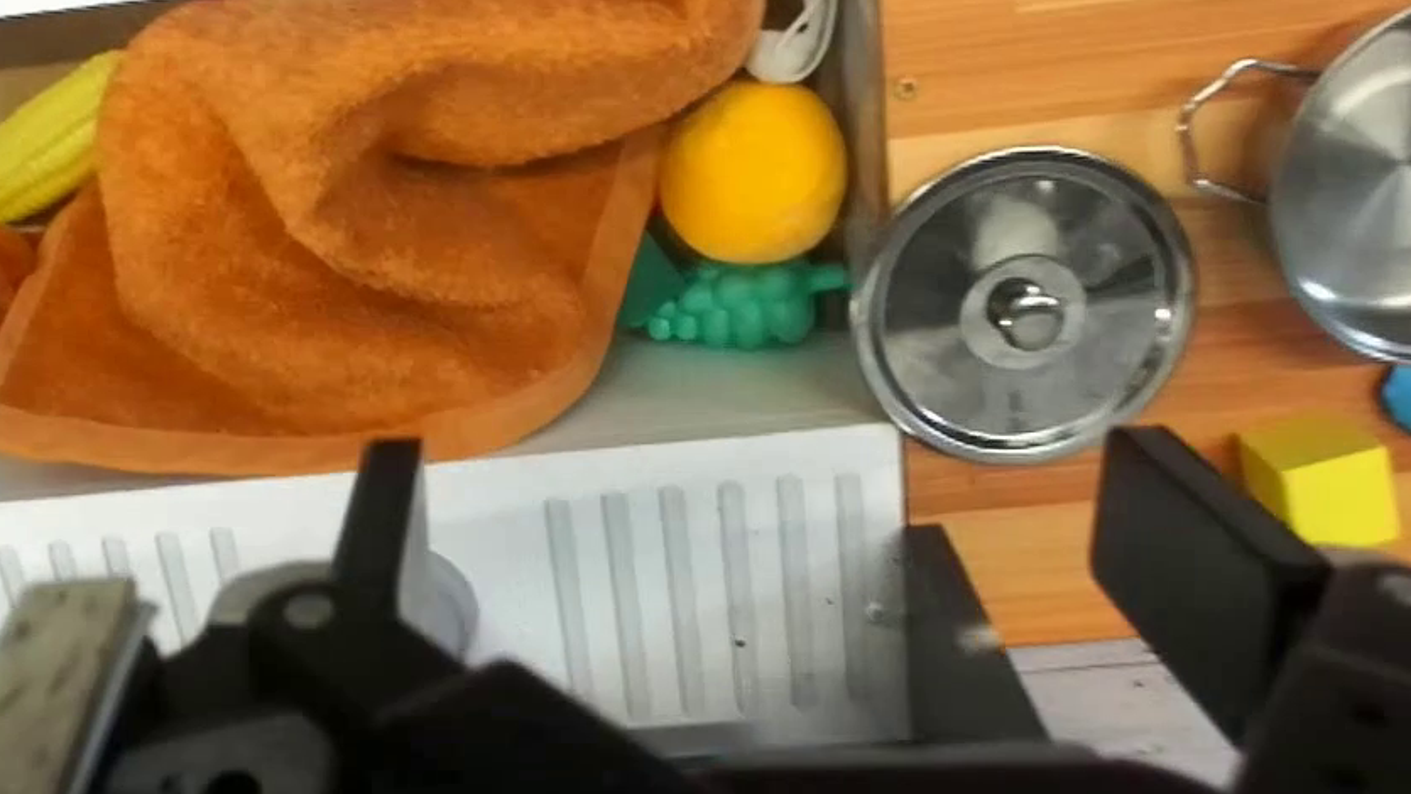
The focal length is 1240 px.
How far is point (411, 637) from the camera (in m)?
0.105
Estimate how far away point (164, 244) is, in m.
0.391
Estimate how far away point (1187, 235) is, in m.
0.343
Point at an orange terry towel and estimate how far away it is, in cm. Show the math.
Position in the image: (337, 264)
Opposite edges: (141, 33), (629, 266)
Size in pixels = √((629 − 141)² + (266 − 33)²) = 541 px
True size ≈ 16.5 cm
Distance from the camera = focal length × true size / size in pixels = 1240 × 16.5 / 541 = 37.8 cm
